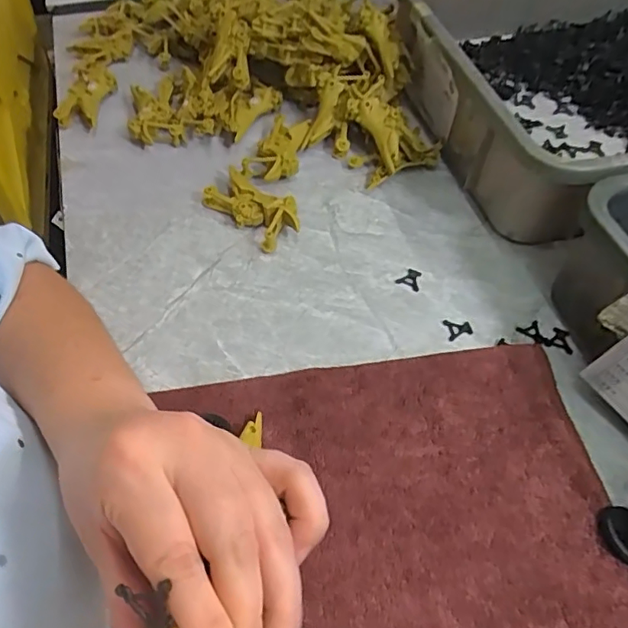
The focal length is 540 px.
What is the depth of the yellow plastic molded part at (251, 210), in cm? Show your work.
Opposite edges: (228, 175), (299, 230)
True span ≈ 8.5 cm
Span in pixels = √((299 - 228)² + (230 - 175)²) = 90 px
Distance = focal length × true span / span in pixels = 540 × 8.5 / 90 = 51.0 cm
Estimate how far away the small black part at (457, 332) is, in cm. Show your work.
Opposite edges: (448, 338), (472, 329)
True span ≈ 2.2 cm
Span in pixels = √((472 - 448)² + (338 - 329)²) = 26 px
Distance = focal length × true span / span in pixels = 540 × 2.2 / 26 = 45.7 cm
